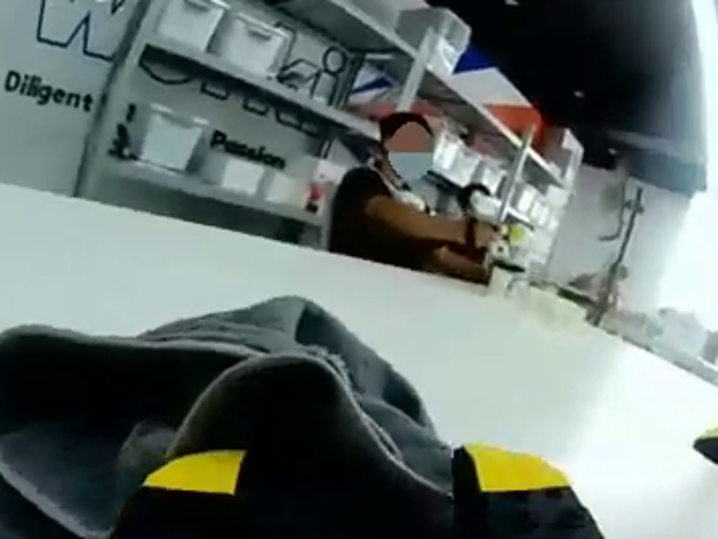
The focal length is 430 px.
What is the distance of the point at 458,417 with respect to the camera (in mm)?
390

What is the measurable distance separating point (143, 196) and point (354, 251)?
1380mm

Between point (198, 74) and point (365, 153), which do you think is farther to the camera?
point (365, 153)

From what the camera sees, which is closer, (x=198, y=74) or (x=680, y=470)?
(x=680, y=470)

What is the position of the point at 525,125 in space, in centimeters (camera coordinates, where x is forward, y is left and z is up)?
(464.3, -198.0, 170.1)

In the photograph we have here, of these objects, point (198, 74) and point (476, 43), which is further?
point (476, 43)

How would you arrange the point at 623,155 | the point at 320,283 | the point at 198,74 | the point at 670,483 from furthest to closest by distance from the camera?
the point at 623,155 → the point at 198,74 → the point at 320,283 → the point at 670,483

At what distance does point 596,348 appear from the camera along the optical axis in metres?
1.094

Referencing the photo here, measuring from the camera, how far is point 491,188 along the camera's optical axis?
135.47 inches

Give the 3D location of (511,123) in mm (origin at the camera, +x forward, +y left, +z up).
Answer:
(4460, -1725, 1644)

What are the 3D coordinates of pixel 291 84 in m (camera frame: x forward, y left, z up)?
(1.939, 0.324, 0.895)

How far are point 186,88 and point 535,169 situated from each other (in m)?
3.427

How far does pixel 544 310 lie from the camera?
1.326 metres

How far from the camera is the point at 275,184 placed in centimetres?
219.1

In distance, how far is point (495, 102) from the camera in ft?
13.657

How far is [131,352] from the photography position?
0.138m

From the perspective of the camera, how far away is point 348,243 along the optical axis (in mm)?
1564

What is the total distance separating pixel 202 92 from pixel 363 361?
2427 mm

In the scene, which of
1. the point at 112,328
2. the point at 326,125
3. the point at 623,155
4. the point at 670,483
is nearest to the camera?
the point at 112,328

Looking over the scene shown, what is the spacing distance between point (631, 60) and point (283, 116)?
2.909 m

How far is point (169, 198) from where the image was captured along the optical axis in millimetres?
2273

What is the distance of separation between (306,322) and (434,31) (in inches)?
100.39

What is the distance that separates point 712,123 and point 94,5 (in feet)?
14.202
